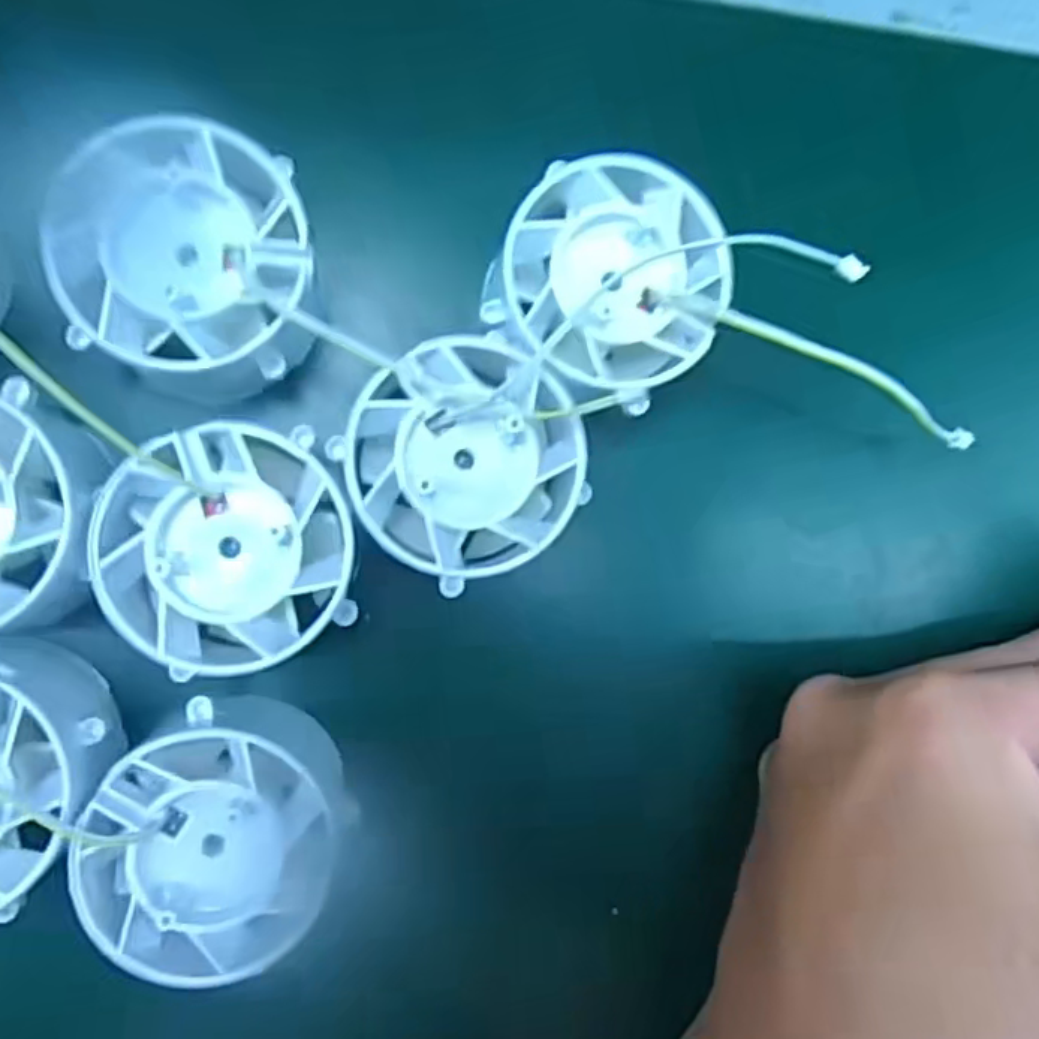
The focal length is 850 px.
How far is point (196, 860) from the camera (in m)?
0.163
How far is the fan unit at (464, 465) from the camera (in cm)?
18.4
